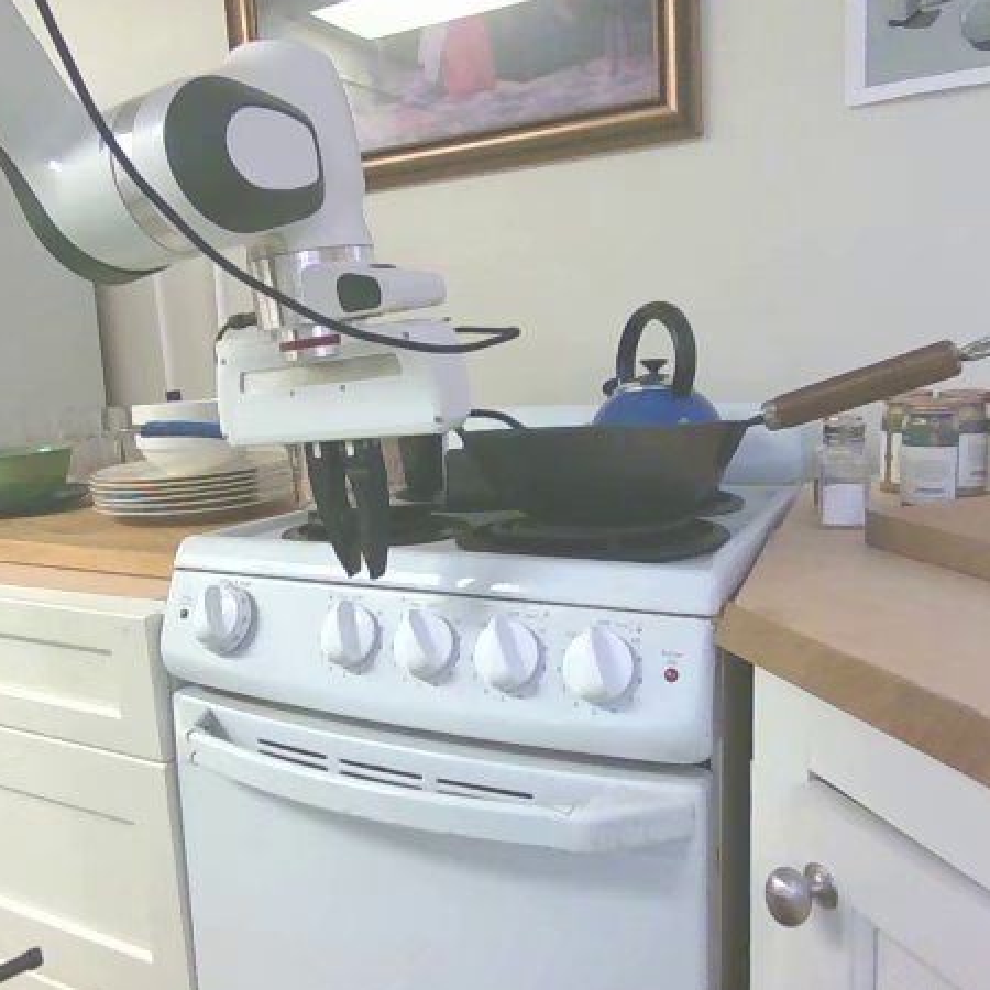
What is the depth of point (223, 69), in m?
0.506
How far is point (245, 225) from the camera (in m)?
0.489
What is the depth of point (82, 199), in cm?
50.2
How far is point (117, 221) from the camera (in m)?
0.499
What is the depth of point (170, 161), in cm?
45.9
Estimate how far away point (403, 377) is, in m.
0.552
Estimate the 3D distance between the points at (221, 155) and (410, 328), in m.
0.145
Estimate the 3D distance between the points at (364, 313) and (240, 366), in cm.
12.9
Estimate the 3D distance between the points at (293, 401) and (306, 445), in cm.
3.3
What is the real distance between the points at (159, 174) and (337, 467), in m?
0.227
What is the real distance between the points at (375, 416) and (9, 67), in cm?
28.8
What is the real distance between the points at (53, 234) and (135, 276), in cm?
5.3
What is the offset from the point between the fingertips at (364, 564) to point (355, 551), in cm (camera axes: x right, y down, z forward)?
-0.6, -0.9, 0.0
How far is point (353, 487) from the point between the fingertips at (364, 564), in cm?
6.1
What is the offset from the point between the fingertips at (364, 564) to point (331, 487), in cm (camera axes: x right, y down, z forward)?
-2.2, -5.5, -1.4
